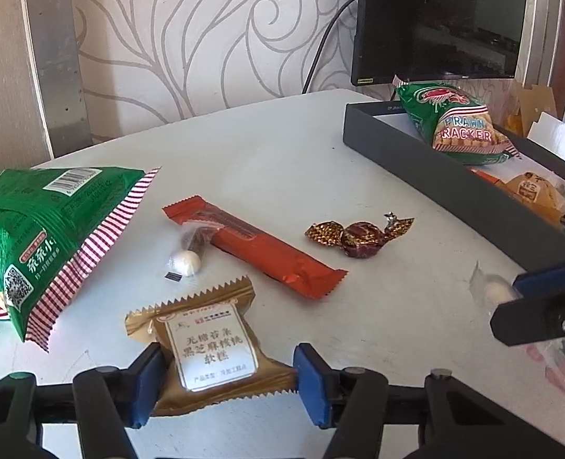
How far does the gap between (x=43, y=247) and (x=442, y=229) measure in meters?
0.260

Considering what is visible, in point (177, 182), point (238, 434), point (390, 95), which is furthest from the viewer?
point (390, 95)

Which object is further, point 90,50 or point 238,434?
point 90,50

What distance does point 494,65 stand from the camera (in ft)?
3.324

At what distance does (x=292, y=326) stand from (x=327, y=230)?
0.252ft

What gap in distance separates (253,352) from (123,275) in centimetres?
11.6

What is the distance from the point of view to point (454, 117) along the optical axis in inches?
13.42

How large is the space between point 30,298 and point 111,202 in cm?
6.5

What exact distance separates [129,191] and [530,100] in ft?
5.116

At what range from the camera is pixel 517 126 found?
1.392 metres

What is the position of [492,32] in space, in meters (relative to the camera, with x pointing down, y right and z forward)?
(-0.574, 0.624, 0.913)

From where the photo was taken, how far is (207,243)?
232 millimetres

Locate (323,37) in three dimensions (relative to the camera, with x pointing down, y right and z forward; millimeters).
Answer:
(-354, 85, 662)

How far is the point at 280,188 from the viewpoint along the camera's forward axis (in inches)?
12.21

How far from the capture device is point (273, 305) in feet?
0.673

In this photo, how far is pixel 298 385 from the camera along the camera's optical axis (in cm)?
12.7

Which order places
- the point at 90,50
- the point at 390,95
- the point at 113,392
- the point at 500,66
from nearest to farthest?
the point at 113,392 < the point at 90,50 < the point at 390,95 < the point at 500,66

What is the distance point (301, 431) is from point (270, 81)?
1.955 feet

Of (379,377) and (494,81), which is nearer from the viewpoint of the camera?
(379,377)

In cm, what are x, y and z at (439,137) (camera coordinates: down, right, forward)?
(-8.8, 14.9, 34.3)

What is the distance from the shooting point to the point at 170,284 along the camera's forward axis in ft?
0.696

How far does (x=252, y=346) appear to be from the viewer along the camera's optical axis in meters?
0.137

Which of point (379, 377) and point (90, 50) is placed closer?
point (379, 377)
